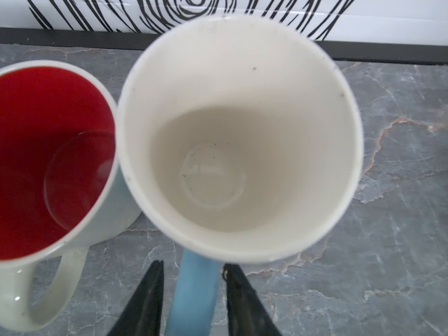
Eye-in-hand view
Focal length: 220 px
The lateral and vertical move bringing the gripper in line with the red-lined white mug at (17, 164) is 107 mm left and 20 mm up.
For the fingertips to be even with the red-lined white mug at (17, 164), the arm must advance 53 mm.
